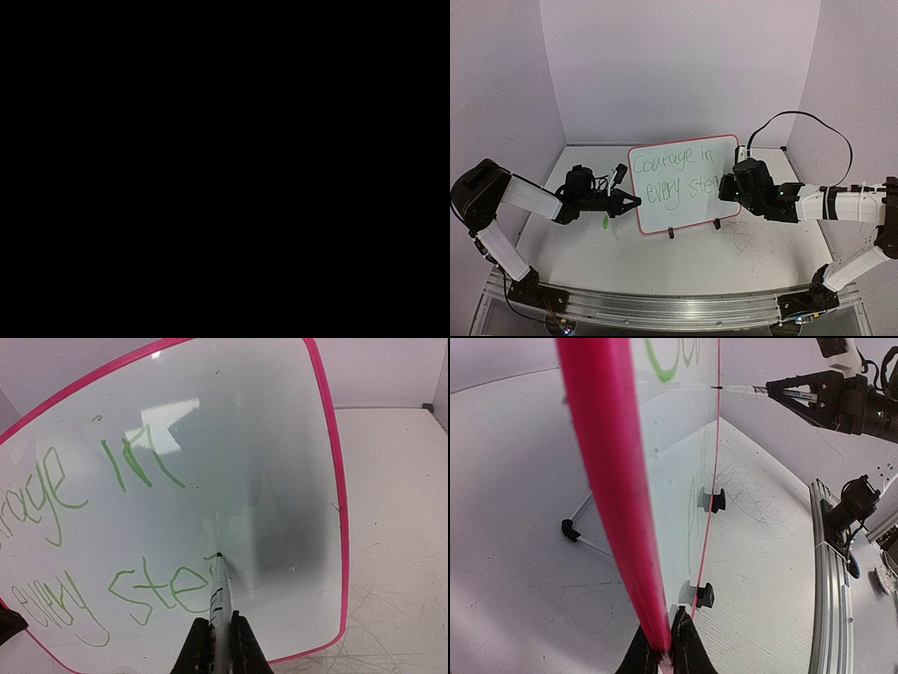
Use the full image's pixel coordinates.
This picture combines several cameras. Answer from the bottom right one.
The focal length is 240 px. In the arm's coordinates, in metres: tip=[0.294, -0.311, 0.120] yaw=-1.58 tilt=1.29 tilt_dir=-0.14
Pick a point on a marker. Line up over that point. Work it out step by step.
Marker: pixel (743, 389)
Going straight down, the gripper lands at: (611, 656)
Offset right in the picture ≈ 0.068 m
Offset up in the picture ≈ 0.235 m
Picture right, in the arm's axes = (cos(yaw), sin(yaw)) = (cos(-1.58), sin(-1.58)) = (-0.009, -1.000)
Picture up, in the arm's axes = (-sin(yaw), cos(yaw)) = (1.000, -0.009)
Move = offset right · picture right + offset up · picture up = 0.068 · (-0.009, -1.000) + 0.235 · (1.000, -0.009) = (0.234, -0.070) m
New position = tip + move = (0.294, -0.311) + (0.234, -0.070) = (0.528, -0.381) m
Length of the move = √(0.234² + (-0.070)²) = 0.244 m
Lined up before moving (within 0.02 m)? 0.244 ≥ 0.02, so no
